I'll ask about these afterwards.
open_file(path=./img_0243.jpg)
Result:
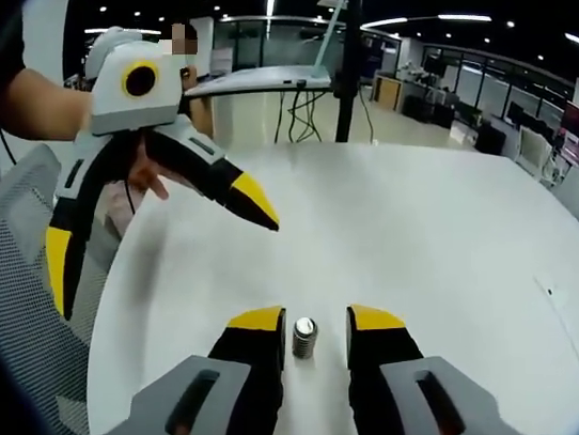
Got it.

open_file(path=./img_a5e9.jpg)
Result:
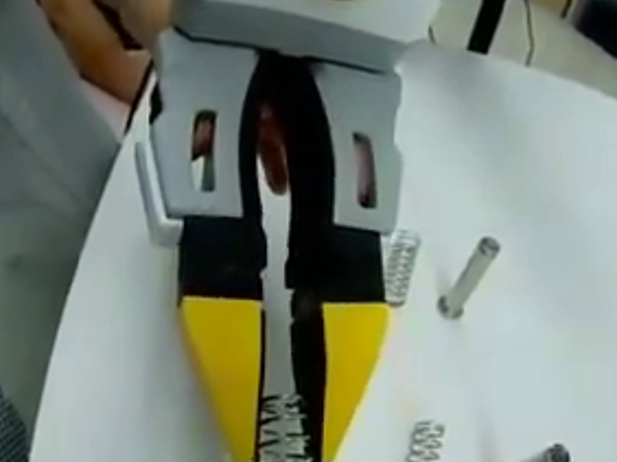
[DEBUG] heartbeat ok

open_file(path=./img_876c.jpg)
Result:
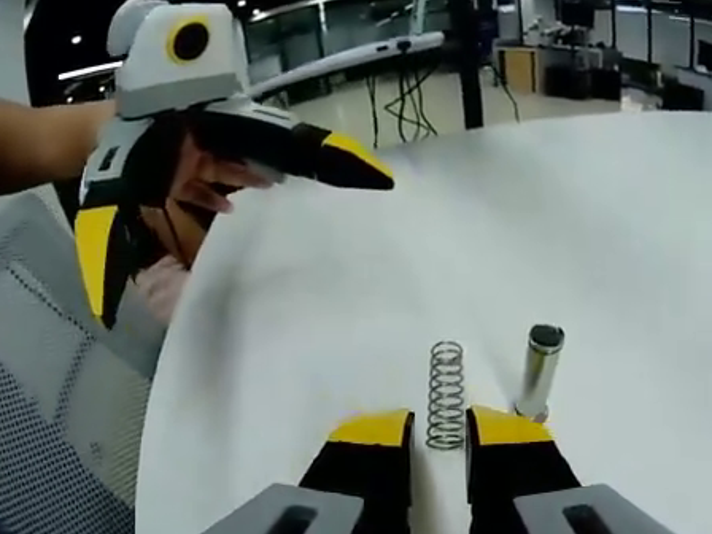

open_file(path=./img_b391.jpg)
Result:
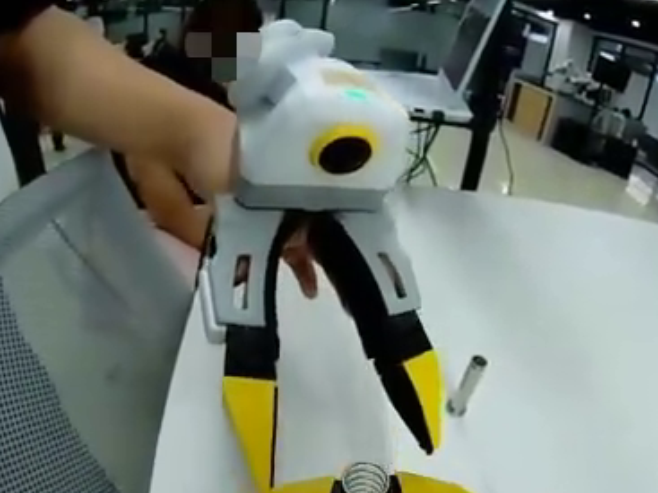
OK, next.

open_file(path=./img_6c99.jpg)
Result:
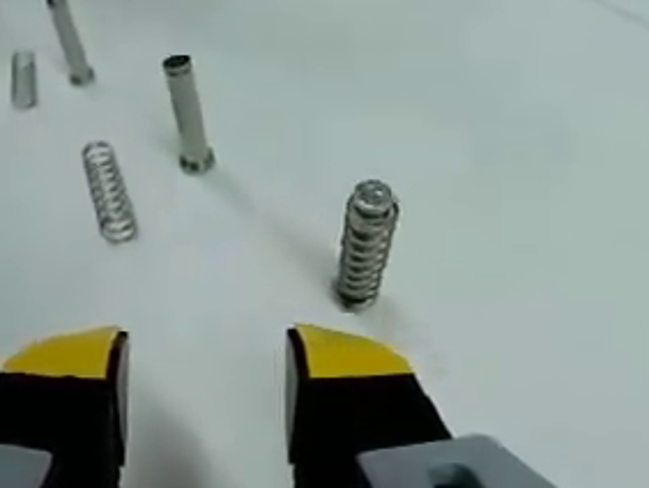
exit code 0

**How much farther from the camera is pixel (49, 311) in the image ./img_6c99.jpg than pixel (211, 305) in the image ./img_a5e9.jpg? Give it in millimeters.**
53 millimeters

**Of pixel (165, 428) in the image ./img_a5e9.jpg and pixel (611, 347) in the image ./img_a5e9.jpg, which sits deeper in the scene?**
pixel (611, 347) in the image ./img_a5e9.jpg

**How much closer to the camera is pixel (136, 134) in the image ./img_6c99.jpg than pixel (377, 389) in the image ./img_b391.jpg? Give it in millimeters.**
43 millimeters

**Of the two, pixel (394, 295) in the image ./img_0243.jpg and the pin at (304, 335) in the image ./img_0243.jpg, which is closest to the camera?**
the pin at (304, 335) in the image ./img_0243.jpg

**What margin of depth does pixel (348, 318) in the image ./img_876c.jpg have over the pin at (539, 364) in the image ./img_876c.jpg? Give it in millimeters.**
111 millimeters

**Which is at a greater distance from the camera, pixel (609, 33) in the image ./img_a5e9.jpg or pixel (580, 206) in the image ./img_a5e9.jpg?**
pixel (609, 33) in the image ./img_a5e9.jpg

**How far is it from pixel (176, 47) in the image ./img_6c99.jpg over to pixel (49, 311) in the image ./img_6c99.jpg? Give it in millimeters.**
194 millimeters

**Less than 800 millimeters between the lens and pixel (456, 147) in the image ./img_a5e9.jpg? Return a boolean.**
true

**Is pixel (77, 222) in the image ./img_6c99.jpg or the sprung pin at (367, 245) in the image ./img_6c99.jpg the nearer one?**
the sprung pin at (367, 245) in the image ./img_6c99.jpg

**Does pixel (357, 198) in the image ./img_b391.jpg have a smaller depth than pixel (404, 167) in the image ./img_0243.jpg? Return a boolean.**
true

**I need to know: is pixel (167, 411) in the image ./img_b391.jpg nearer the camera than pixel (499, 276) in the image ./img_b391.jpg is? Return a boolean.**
true

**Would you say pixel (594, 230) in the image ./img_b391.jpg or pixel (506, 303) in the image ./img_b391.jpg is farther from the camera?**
pixel (594, 230) in the image ./img_b391.jpg

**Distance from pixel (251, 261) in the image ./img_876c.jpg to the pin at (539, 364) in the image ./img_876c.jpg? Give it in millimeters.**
256 millimeters

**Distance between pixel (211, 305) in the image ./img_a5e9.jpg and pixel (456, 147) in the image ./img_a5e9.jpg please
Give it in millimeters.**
334 millimeters

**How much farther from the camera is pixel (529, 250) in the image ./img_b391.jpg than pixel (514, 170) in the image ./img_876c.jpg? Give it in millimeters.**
160 millimeters

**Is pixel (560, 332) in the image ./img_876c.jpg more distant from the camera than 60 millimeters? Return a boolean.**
true

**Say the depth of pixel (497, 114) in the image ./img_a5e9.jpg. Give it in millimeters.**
465 millimeters

